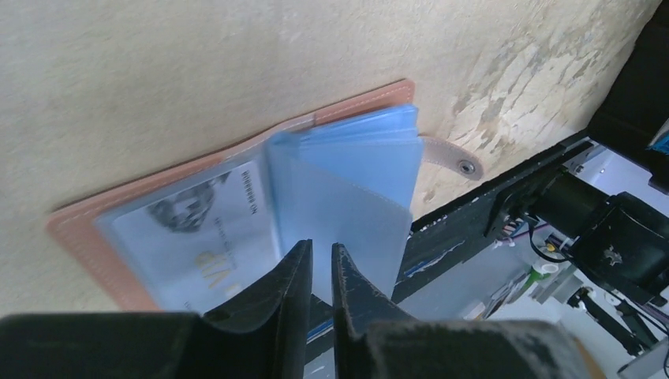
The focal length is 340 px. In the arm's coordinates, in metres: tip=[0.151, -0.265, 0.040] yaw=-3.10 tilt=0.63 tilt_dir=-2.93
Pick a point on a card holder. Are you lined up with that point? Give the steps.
Card holder: pixel (72, 229)
Where the gripper would land, going straight down: (302, 226)
Offset right in the image ≈ -0.078 m
Offset up in the image ≈ 0.030 m
Image right, in the arm's axes = (cos(yaw), sin(yaw)) = (cos(-3.10), sin(-3.10)) = (-0.999, -0.042)
Image up, in the arm's axes = (-sin(yaw), cos(yaw)) = (0.042, -0.999)
Move = offset right × image right + offset up × image up = -0.078 × (-0.999, -0.042) + 0.030 × (0.042, -0.999) = (0.079, -0.027) m
Goal = tip + move = (0.151, -0.265) + (0.079, -0.027) = (0.230, -0.292) m
Length of the move = √(0.079² + (-0.027)²) = 0.083 m
Lined up (within 0.02 m)? 0.083 ≥ 0.02, so no
